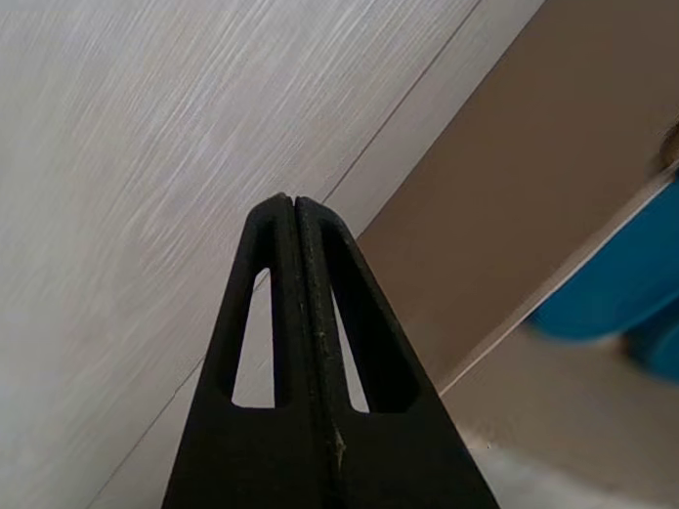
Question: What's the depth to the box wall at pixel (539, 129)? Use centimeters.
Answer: About 27.3 cm

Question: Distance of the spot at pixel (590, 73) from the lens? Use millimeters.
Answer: About 261 mm

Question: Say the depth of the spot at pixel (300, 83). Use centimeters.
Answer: About 30.8 cm

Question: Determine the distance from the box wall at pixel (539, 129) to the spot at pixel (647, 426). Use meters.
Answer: About 0.207 m

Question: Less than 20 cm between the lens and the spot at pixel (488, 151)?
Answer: No

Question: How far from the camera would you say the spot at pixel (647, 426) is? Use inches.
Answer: About 15.3 in

